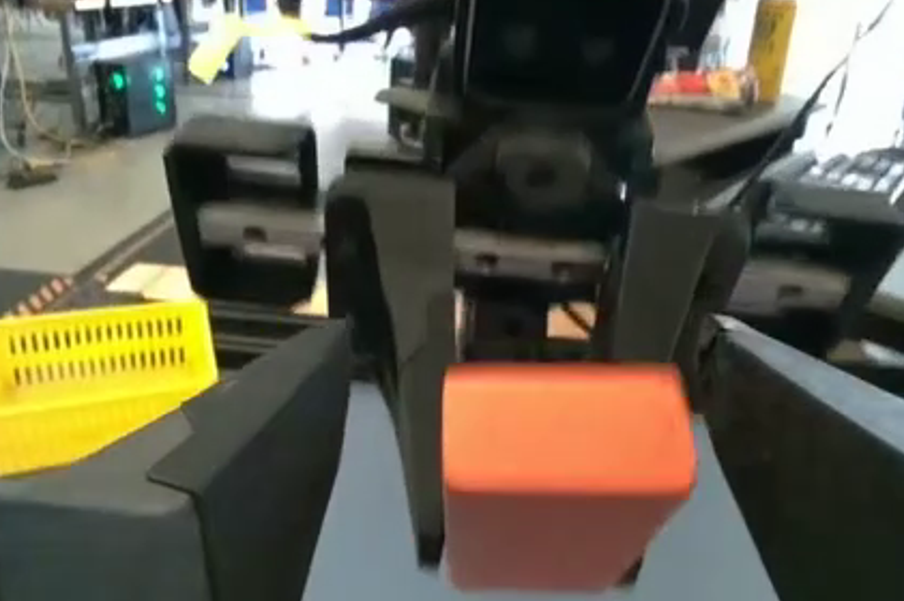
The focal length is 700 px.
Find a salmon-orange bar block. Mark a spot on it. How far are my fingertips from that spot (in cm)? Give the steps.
Where the fingertips would meet: at (518, 362), depth ≈ 11.0 cm
Salmon-orange bar block: at (570, 451), depth ≈ 8.1 cm
Ahead = object depth − fingertip depth = 8.1 − 11.0 = -2.9 cm
Right of the fingertips ≈ 0.3 cm
Down from the fingertips ≈ 0.6 cm
Total distance = √(ahead² + right² + down²) = √((-2.9)² + 0.3² + 0.6²) = 3.0 cm
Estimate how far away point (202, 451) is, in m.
0.066
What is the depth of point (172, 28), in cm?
505.6
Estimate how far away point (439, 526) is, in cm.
12.4
